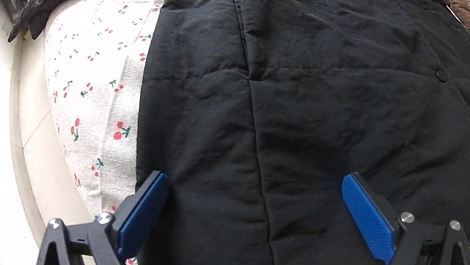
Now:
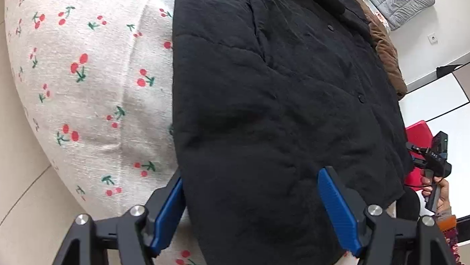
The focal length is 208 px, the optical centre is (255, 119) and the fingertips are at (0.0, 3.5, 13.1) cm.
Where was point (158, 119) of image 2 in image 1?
[130, 167]
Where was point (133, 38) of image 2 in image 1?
[114, 93]
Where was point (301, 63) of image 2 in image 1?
[324, 53]
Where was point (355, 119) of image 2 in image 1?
[427, 110]
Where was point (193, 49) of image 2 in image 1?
[153, 98]
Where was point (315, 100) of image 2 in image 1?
[348, 102]
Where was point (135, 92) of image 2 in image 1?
[111, 145]
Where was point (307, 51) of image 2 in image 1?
[337, 34]
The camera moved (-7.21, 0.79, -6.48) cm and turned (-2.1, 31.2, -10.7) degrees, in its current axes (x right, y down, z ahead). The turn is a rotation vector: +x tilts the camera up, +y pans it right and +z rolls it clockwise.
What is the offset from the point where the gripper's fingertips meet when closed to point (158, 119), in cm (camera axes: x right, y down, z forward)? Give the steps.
Same point in image 1: (130, 167)
Lens distortion: too large to triangulate
Depth by eye: about 11.9 cm
Right of the camera: about -6.1 cm
Down from the camera: about 0.0 cm
Offset = (right, down, depth) - fingertips = (-6.1, 0.0, 11.9) - (0.0, 3.5, 13.1) = (-6.1, -3.5, -1.2) cm
Between the fingers? no
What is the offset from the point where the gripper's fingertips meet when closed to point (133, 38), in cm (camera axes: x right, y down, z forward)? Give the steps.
Same point in image 1: (114, 93)
Lens distortion: too large to triangulate
Depth by eye: about 12.4 cm
Right of the camera: about -8.9 cm
Down from the camera: about -5.9 cm
Offset = (right, down, depth) - fingertips = (-8.9, -5.9, 12.4) - (0.0, 3.5, 13.1) = (-8.9, -9.4, -0.7) cm
Between the fingers? no
